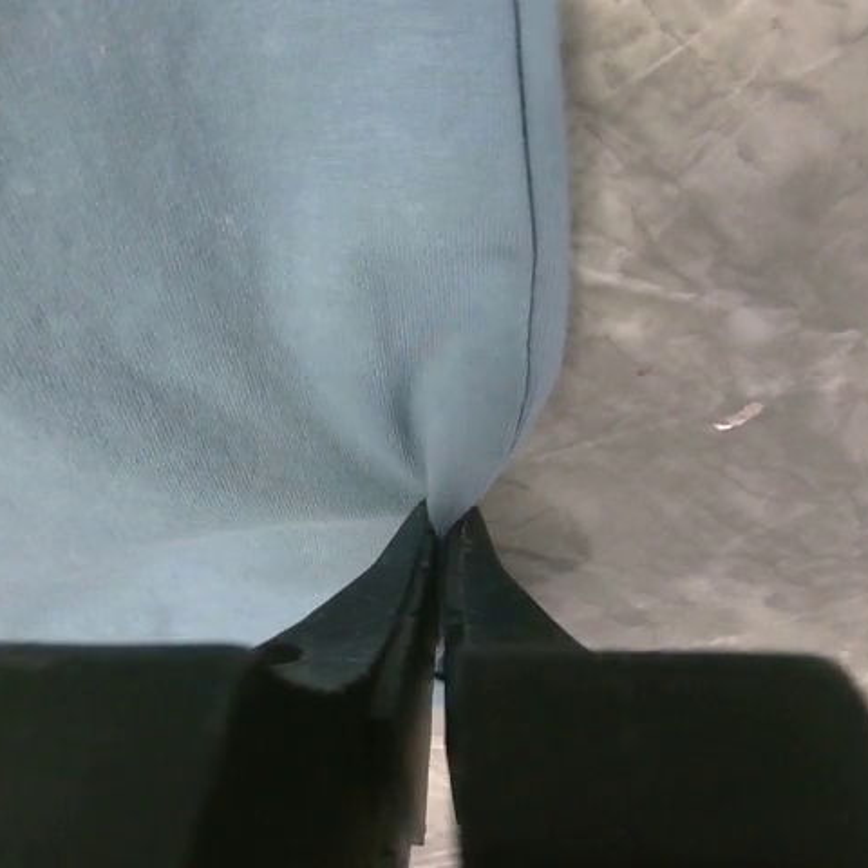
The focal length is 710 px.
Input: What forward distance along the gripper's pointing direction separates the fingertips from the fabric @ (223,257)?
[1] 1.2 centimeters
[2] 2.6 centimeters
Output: 1
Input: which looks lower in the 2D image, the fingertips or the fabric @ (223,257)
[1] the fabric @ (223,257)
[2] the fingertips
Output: 2
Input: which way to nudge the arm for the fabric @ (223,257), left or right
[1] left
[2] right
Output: 1
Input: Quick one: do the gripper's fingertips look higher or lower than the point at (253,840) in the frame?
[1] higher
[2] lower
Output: 1
